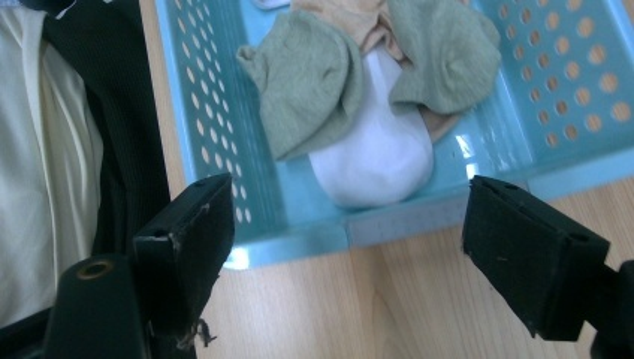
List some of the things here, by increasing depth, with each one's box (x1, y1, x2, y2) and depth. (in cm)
1. blue plastic basket: [157, 0, 634, 269]; 18.8 cm
2. green sock: [238, 10, 363, 160]; 19.6 cm
3. green sock: [387, 0, 501, 114]; 19.9 cm
4. white garment: [310, 46, 434, 208]; 20.3 cm
5. beige sock: [419, 106, 462, 144]; 21.4 cm
6. white garment: [0, 7, 103, 328]; 24.0 cm
7. black garment: [43, 0, 169, 254]; 27.5 cm

